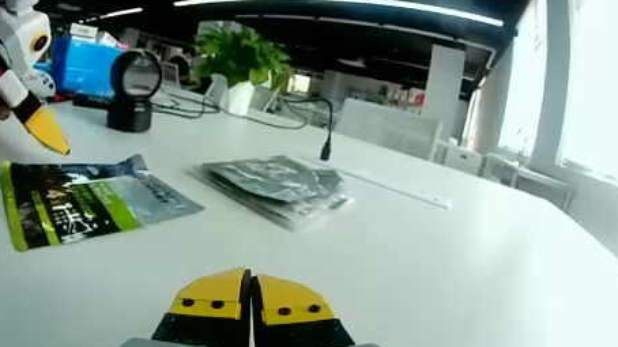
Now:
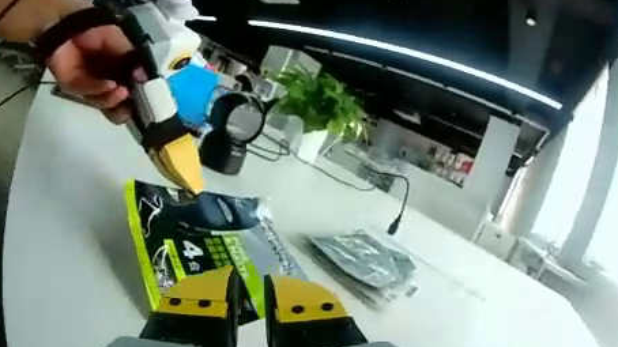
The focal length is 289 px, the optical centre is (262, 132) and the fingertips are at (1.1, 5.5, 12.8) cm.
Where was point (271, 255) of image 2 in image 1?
[142, 187]
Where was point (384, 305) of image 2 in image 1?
[299, 220]
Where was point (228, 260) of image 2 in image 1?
[90, 197]
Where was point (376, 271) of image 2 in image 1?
[289, 187]
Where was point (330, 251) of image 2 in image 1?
[230, 174]
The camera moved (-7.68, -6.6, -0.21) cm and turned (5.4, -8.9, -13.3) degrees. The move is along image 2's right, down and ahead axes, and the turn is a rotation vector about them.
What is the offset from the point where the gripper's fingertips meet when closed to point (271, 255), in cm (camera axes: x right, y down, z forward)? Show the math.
Match in image 1: (142, 187)
Lens distortion: too large to triangulate
Estimated depth ≈ 22.2 cm
Right of the camera ≈ 0.7 cm
Down from the camera ≈ 10.1 cm
Offset = (right, down, depth) − fingertips = (0.7, 10.1, 22.2) − (1.1, 5.5, 12.8) = (-0.4, 4.6, 9.4) cm
If I closed now, would that point be between the fingertips? no
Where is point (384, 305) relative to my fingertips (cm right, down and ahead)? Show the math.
Match in image 1: (299, 220)
Lens distortion: too large to triangulate
Estimated depth ≈ 24.5 cm
Right of the camera ≈ 12.9 cm
Down from the camera ≈ 18.3 cm
Offset = (right, down, depth) − fingertips = (12.9, 18.3, 24.5) − (1.1, 5.5, 12.8) = (11.8, 12.8, 11.7) cm
If I closed now, would that point be between the fingertips? no
